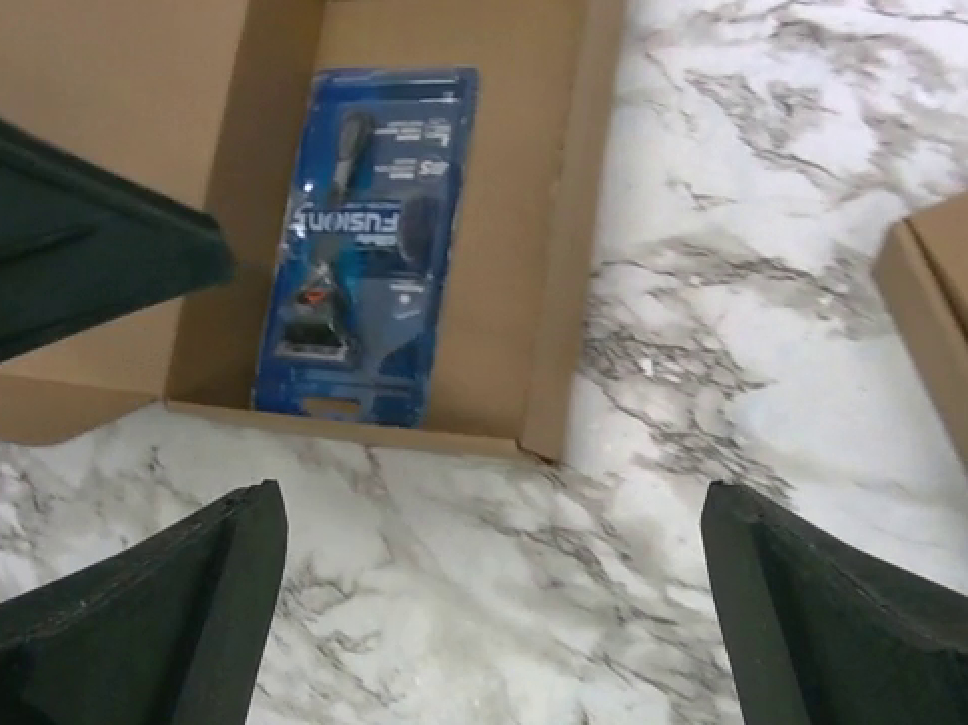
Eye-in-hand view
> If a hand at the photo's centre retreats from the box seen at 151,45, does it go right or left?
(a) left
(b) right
b
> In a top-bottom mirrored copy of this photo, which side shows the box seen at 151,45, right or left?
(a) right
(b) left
b
